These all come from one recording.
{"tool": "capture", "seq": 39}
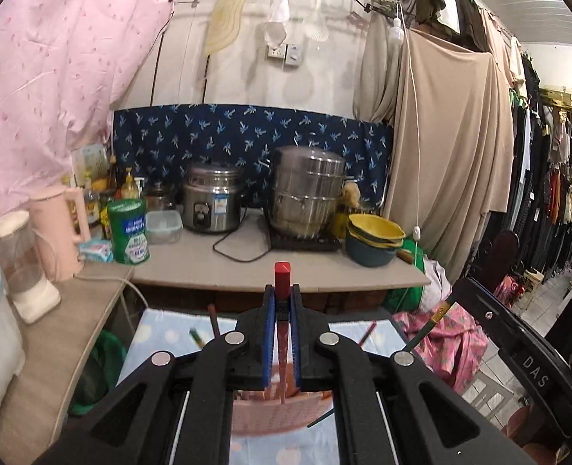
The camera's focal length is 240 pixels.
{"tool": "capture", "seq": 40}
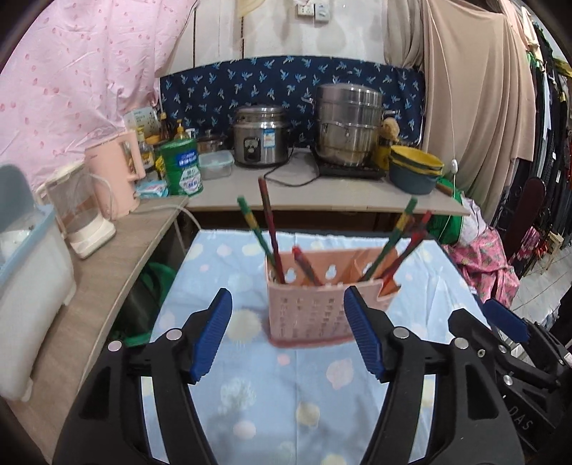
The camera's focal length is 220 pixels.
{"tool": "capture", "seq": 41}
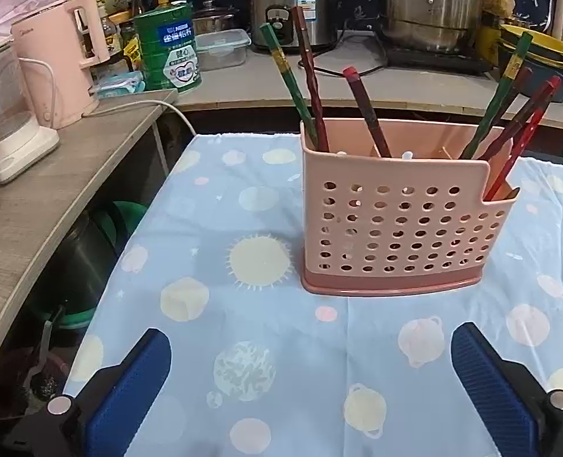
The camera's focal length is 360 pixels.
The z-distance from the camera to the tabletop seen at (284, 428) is 23 cm.
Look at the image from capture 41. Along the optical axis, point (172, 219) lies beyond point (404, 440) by 19 cm.
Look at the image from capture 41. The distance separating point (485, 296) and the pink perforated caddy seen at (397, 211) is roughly 14 cm.
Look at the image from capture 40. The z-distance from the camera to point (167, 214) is 55 cm.
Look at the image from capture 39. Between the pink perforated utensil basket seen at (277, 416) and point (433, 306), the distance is 92 cm.
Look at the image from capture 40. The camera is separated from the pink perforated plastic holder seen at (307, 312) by 26 cm.
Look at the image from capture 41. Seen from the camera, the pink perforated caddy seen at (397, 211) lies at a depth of 26 cm.
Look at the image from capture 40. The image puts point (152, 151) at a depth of 81 cm.
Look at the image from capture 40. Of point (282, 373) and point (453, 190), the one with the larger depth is point (453, 190).
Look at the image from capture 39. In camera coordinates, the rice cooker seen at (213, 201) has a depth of 85 cm.
